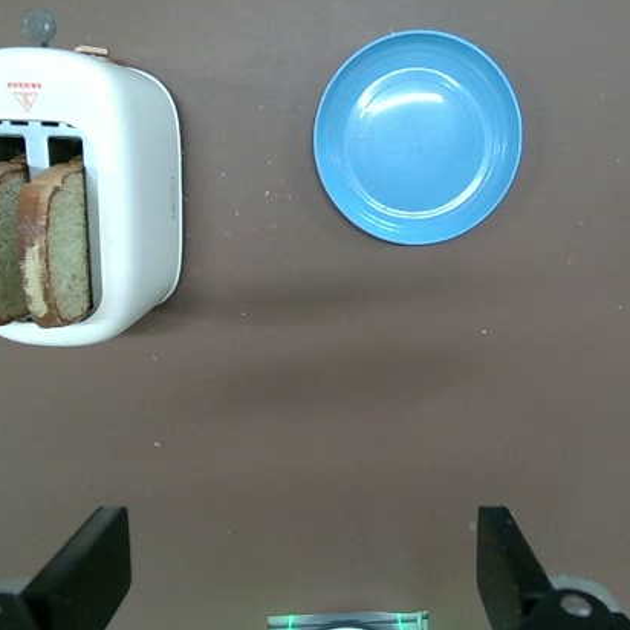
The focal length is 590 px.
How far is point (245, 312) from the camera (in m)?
0.624
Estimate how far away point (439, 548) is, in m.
0.697
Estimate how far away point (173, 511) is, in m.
0.678
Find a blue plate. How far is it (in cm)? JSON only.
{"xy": [418, 127], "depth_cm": 57.6}
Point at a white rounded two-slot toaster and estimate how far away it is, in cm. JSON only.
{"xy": [43, 104], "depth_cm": 41.7}
